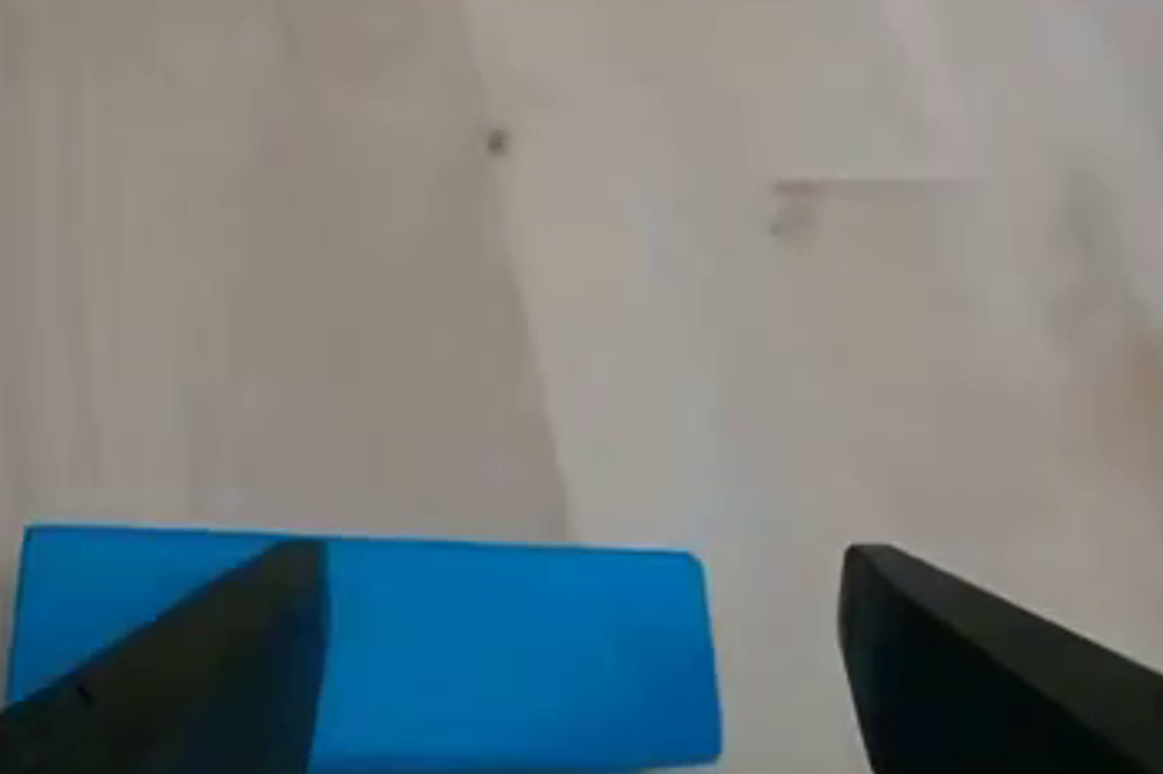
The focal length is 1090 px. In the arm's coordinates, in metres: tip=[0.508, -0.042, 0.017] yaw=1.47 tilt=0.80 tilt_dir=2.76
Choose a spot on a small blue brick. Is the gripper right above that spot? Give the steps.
Small blue brick: at (407, 669)
Going straight down, the gripper lands at: (564, 599)
Error right in the picture ≈ -0.016 m
Error up in the picture ≈ -0.009 m
Picture right, in the arm's axes = (cos(yaw), sin(yaw)) = (cos(1.47), sin(1.47)) = (0.101, 0.995)
Picture up, in the arm's axes = (-sin(yaw), cos(yaw)) = (-0.995, 0.101)
Move = error right · picture right + error up · picture up = -0.016 · (0.101, 0.995) + (-0.009) · (-0.995, 0.101) = (0.007, -0.017) m
Goal = tip + move = (0.508, -0.042) + (0.007, -0.017) = (0.515, -0.059) m
Distance to move = √(0.007² + (-0.017)²) = 0.018 m
Lined up (within 0.02 m)? 0.018 < 0.02, so yes
